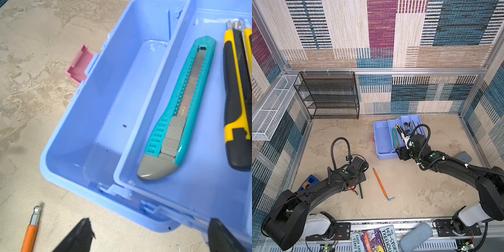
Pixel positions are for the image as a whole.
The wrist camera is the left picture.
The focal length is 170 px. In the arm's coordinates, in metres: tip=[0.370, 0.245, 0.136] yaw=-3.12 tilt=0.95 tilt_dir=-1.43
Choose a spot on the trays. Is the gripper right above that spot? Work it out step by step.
Trays: pixel (212, 193)
Spot straight below the gripper: (158, 229)
Error right in the image ≈ 0.044 m
Error up in the image ≈ 0.023 m
Image right, in the arm's axes = (cos(yaw), sin(yaw)) = (cos(-3.12), sin(-3.12)) = (-1.000, -0.022)
Image up, in the arm's axes = (-sin(yaw), cos(yaw)) = (0.022, -1.000)
Move = error right × image right + error up × image up = 0.044 × (-1.000, -0.022) + 0.023 × (0.022, -1.000) = (-0.043, -0.024) m
Target = tip + move = (0.370, 0.245) + (-0.043, -0.024) = (0.327, 0.221) m
Length of the move = √((-0.043)² + (-0.024)²) = 0.049 m
Lined up (within 0.02 m)? 0.049 ≥ 0.02, so no
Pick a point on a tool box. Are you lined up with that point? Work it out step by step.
Tool box: pixel (71, 130)
Spot straight below the gripper: (158, 229)
Error right in the image ≈ -0.100 m
Error up in the image ≈ 0.097 m
Image right, in the arm's axes = (cos(yaw), sin(yaw)) = (cos(-3.12), sin(-3.12)) = (-1.000, -0.022)
Image up, in the arm's axes = (-sin(yaw), cos(yaw)) = (0.022, -1.000)
Move = error right × image right + error up × image up = -0.100 × (-1.000, -0.022) + 0.097 × (0.022, -1.000) = (0.102, -0.095) m
Target = tip + move = (0.370, 0.245) + (0.102, -0.095) = (0.472, 0.150) m
Length of the move = √(0.102² + (-0.095)²) = 0.139 m
Lined up (within 0.02 m)? 0.139 ≥ 0.02, so no
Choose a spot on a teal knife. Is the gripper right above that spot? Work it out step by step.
Teal knife: pixel (183, 109)
Spot straight below the gripper: (158, 229)
Error right in the image ≈ 0.028 m
Error up in the image ≈ 0.091 m
Image right, in the arm's axes = (cos(yaw), sin(yaw)) = (cos(-3.12), sin(-3.12)) = (-1.000, -0.022)
Image up, in the arm's axes = (-sin(yaw), cos(yaw)) = (0.022, -1.000)
Move = error right × image right + error up × image up = 0.028 × (-1.000, -0.022) + 0.091 × (0.022, -1.000) = (-0.026, -0.092) m
Target = tip + move = (0.370, 0.245) + (-0.026, -0.092) = (0.344, 0.153) m
Length of the move = √((-0.026)² + (-0.092)²) = 0.096 m
Lined up (within 0.02 m)? 0.096 ≥ 0.02, so no
